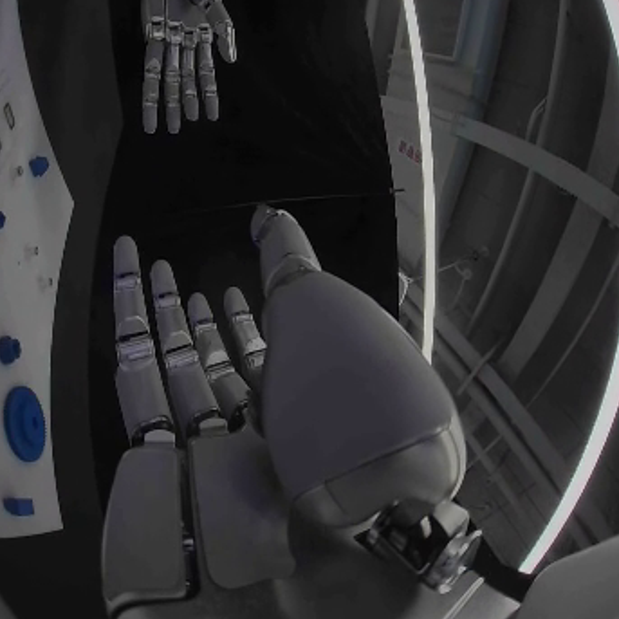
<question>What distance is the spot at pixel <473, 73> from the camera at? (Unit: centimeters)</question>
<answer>I'd say 136.6 cm.</answer>
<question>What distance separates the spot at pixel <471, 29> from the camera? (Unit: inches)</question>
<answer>Roughly 47.6 in from the viewpoint.</answer>
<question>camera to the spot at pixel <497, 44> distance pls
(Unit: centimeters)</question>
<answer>Roughly 118.2 cm.</answer>
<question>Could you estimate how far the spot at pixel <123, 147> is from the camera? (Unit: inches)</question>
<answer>I'd estimate 19.4 in.</answer>
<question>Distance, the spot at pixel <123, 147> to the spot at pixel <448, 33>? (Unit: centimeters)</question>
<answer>roughly 263.8 cm</answer>
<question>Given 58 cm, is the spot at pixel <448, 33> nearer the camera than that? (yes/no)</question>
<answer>No.</answer>
